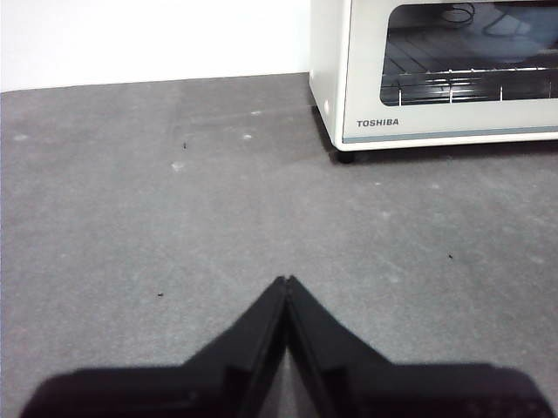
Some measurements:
the point at (x=143, y=159) vs the oven located at (x=436, y=75) farther: point at (x=143, y=159)
the oven located at (x=436, y=75) / the point at (x=98, y=259) distance (millimetres): 330
estimated depth of the point at (x=65, y=205) (millimetres): 372
depth reading for the point at (x=89, y=209) (millimetres): 366
camera-nearest of the point at (x=500, y=376) and the point at (x=98, y=259): point at (x=500, y=376)
farther of the point at (x=123, y=283) and the point at (x=372, y=384): point at (x=123, y=283)
the point at (x=65, y=205) to the point at (x=143, y=159) straight line (millimetres): 100
